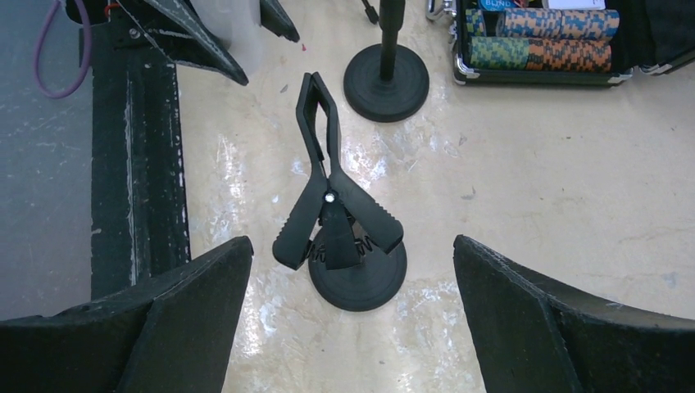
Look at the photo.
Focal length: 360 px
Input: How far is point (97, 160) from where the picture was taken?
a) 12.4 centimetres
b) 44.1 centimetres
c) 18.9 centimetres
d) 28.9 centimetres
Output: b)
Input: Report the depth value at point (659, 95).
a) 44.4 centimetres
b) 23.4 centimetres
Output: a)
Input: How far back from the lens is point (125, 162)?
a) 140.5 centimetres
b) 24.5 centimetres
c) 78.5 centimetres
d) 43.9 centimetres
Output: d)
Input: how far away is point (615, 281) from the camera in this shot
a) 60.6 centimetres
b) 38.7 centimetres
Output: b)
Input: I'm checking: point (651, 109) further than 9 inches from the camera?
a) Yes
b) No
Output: a)
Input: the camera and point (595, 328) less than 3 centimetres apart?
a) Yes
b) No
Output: b)
